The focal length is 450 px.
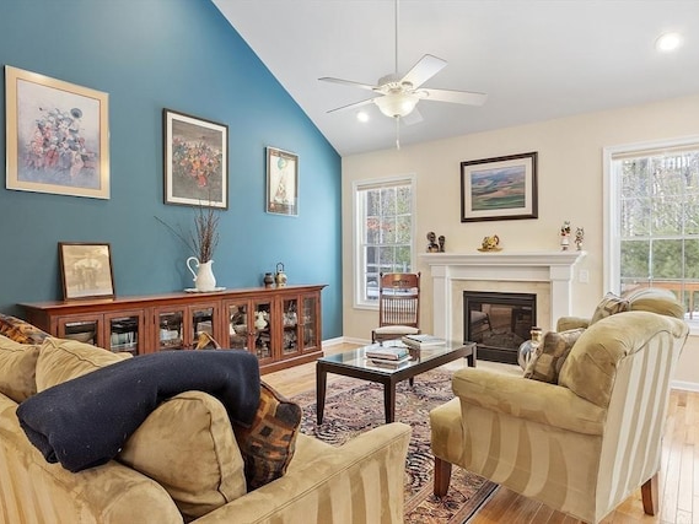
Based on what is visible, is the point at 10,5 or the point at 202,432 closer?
the point at 202,432

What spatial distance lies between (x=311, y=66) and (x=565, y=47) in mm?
2490

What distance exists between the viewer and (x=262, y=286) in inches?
201

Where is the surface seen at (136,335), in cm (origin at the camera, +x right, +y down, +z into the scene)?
(-168, 58, 354)

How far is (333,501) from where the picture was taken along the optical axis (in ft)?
3.68

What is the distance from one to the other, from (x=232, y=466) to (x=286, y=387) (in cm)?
331

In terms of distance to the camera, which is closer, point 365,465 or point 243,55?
point 365,465

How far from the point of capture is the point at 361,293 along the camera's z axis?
6.21 meters

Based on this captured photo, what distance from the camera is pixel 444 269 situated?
5.29 meters

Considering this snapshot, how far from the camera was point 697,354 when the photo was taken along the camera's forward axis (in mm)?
3957

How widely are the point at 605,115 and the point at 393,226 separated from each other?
2.65 meters

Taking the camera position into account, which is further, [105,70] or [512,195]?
[512,195]

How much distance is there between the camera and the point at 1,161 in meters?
3.20

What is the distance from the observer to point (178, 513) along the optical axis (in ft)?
2.73

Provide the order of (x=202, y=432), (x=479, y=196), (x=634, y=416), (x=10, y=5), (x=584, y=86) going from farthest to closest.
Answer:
(x=479, y=196) → (x=584, y=86) → (x=10, y=5) → (x=634, y=416) → (x=202, y=432)

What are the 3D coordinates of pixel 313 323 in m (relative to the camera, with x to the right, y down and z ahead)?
(-0.42, 0.73, 5.31)

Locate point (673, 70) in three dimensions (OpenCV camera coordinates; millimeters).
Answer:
(2728, -1612, 3765)

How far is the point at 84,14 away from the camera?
358 centimetres

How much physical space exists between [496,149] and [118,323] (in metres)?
4.15

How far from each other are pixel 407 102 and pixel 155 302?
2486 millimetres

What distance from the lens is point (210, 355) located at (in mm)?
1055

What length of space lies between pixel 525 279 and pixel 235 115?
11.6 ft

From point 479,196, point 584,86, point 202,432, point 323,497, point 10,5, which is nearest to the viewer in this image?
point 202,432
